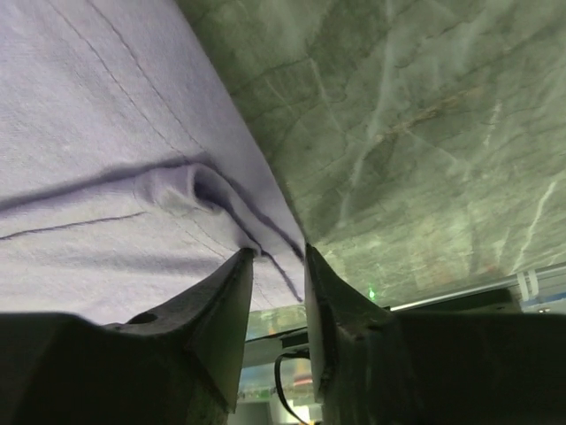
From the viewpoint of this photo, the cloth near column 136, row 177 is 9.7 cm away.
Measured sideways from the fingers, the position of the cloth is 3.7 cm left.
